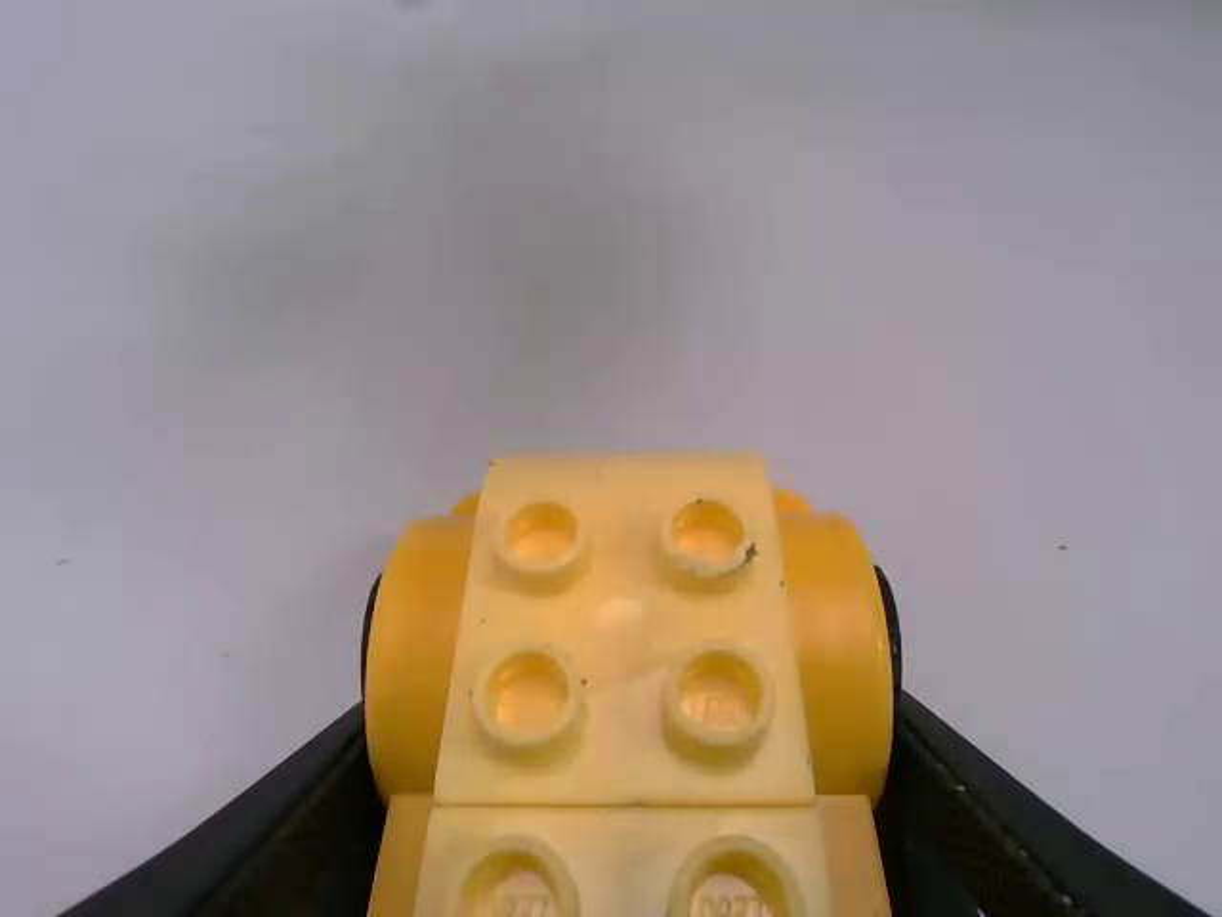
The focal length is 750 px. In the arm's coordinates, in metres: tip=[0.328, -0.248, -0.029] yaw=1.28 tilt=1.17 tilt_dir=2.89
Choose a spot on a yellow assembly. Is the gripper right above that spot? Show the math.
Yellow assembly: pixel (621, 669)
Spot straight below the gripper: (631, 736)
Gap right in the image ≈ 0.001 m
Gap up in the image ≈ -0.008 m, ignoring height (the point only appears above the landing spot because of the viewpoint)
Image right, in the arm's axes = (cos(yaw), sin(yaw)) = (cos(1.28), sin(1.28)) = (0.287, 0.958)
Image up, in the arm's axes = (-sin(yaw), cos(yaw)) = (-0.958, 0.287)
Move = gap right × image right + gap up × image up = 0.001 × (0.287, 0.958) + (-0.008) × (-0.958, 0.287) = (0.008, -0.001) m
Goal = tip + move = (0.328, -0.248) + (0.008, -0.001) = (0.336, -0.249) m
Length of the move = √(0.008² + (-0.001)²) = 0.008 m
Lined up (within 0.02 m)? 0.008 < 0.02, so yes
